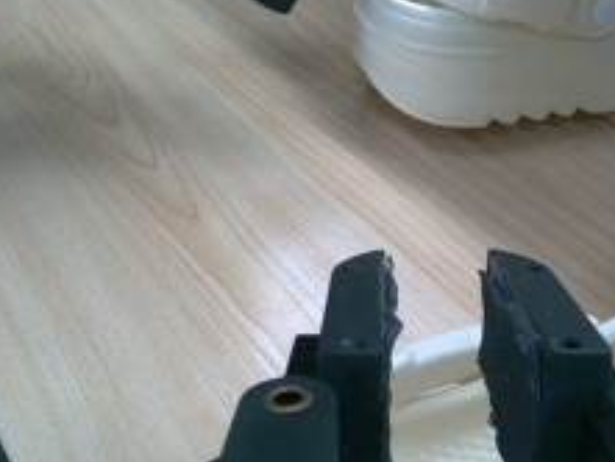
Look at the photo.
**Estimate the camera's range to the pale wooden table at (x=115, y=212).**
Approximately 27.6 cm.

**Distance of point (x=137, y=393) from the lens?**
Approximately 21.7 cm.

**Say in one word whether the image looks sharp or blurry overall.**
Blurry

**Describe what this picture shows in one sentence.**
A black two-jaw gripper is over a cream-white object on a pale wood-grain surface, with a thick-soled white shoe partly visible at the top right.

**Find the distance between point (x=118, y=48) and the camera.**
Approximately 36.2 cm.

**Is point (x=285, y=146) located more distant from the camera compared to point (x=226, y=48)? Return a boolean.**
False

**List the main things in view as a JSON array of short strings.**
["black gripper jaws", "white shoe with a thick sole", "cream-white object between the gripper jaws", "pale wood-grain surface"]

